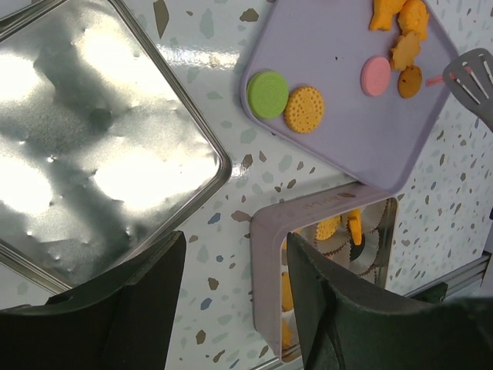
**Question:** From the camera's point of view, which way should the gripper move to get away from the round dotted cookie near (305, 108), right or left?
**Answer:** left

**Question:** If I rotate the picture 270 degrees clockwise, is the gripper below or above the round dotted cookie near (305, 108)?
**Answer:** below

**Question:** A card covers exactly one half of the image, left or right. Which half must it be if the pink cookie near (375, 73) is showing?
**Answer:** left

